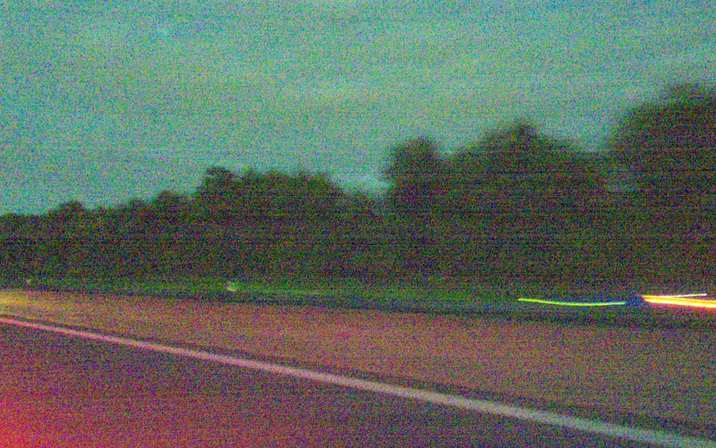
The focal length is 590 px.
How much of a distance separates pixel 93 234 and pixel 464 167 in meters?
58.2

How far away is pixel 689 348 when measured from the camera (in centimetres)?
494

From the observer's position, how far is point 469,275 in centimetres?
3606

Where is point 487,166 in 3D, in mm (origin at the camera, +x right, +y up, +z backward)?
(7768, 3346, -34609)

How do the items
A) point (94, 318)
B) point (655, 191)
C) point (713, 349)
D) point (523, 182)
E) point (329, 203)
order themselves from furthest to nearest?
point (329, 203), point (523, 182), point (655, 191), point (94, 318), point (713, 349)

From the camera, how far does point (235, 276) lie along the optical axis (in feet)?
182

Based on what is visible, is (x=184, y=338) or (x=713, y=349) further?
(x=184, y=338)

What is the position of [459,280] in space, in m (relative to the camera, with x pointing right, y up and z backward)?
(6.45, -3.50, -36.53)

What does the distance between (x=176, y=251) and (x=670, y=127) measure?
4944 cm

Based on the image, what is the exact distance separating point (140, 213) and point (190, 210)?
1040cm

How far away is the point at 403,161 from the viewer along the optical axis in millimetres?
39755

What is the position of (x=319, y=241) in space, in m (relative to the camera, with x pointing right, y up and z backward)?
(-2.95, -1.37, -46.13)

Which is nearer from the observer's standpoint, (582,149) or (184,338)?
(184,338)

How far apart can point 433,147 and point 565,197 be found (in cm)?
1021

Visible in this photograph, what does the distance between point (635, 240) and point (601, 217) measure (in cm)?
214

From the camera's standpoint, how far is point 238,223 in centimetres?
5487

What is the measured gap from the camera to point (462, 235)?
120 feet

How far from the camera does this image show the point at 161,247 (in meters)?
65.5

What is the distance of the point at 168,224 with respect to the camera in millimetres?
63861

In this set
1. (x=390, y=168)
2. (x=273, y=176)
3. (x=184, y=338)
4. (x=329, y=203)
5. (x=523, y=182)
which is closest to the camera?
(x=184, y=338)

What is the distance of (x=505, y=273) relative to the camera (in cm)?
3383

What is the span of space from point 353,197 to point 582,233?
19.0 metres

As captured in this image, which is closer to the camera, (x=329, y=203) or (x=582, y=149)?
(x=582, y=149)
